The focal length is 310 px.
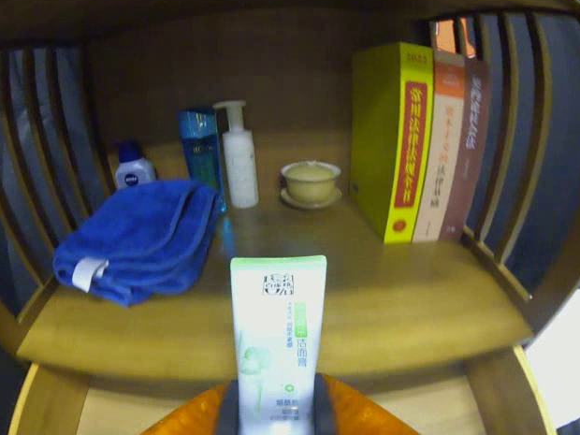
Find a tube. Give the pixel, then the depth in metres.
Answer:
(277, 350), 0.115 metres

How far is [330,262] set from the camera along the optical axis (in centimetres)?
35.4

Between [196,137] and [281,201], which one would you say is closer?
[196,137]

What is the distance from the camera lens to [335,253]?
14.50 inches

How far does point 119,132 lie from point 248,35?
274mm

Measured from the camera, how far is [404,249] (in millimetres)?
372

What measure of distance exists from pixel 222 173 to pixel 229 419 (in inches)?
16.86

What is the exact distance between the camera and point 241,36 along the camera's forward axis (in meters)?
0.38

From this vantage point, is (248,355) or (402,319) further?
(402,319)

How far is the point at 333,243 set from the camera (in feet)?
1.28

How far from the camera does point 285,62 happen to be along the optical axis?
411 millimetres

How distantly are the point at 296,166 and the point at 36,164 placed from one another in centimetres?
37.4

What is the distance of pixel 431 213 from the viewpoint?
368 millimetres

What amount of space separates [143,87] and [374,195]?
15.76 inches

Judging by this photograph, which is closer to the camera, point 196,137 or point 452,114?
point 452,114

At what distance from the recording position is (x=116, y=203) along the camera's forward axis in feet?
1.17

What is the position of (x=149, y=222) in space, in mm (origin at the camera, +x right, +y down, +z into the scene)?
(-155, 2, 316)

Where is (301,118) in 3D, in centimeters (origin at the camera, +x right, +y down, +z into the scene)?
(1.9, -18.1, 46.4)
